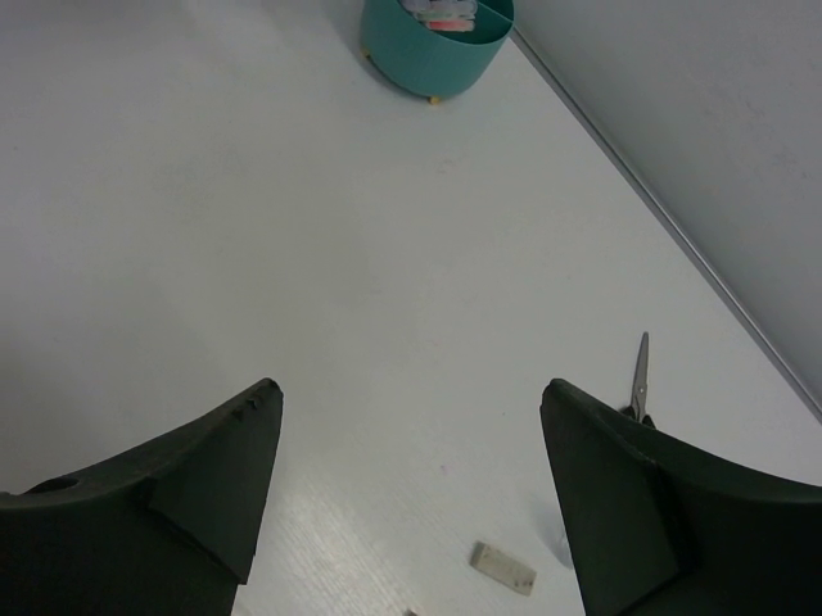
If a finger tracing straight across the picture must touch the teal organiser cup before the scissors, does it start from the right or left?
Left.
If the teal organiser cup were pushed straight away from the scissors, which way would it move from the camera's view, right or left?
Left.
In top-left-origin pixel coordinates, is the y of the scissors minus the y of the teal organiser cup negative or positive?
Positive.
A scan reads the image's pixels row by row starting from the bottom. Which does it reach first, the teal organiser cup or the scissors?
The scissors.
